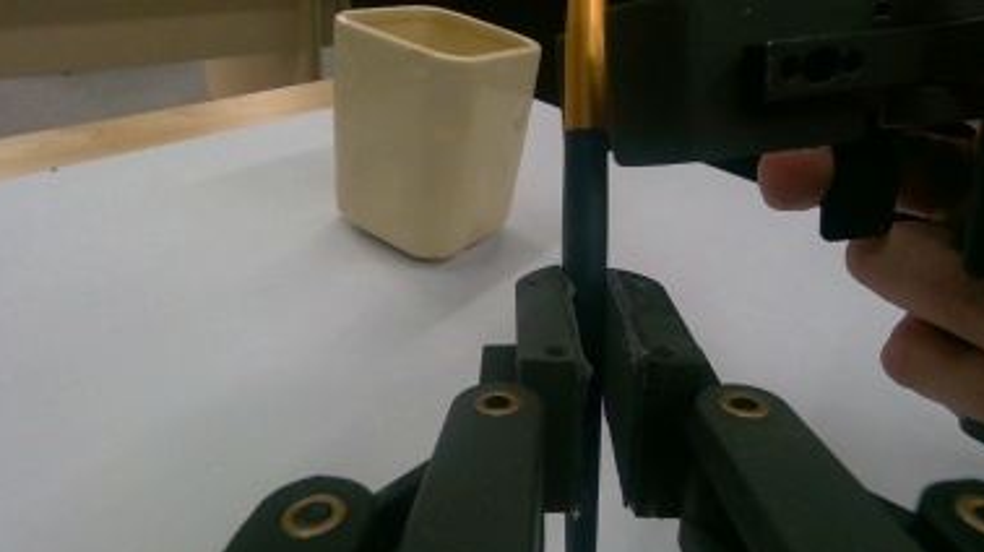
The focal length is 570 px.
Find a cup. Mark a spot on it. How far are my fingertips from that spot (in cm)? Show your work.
Where the fingertips would meet: at (578, 322), depth ~ 11.2 cm
Cup: at (433, 71), depth ~ 24.8 cm
Ahead = object depth - fingertip depth = 24.8 - 11.2 = 13.6 cm
Right of the fingertips ~ -5.2 cm
Down from the fingertips ~ -10.8 cm
Total distance = sqrt(ahead**2 + right**2 + down**2) = sqrt(13.6**2 + (-5.2)**2 + (-10.8)**2) = 18.1 cm
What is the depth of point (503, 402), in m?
0.073
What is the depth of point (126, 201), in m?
0.308
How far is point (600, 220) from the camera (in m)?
0.093
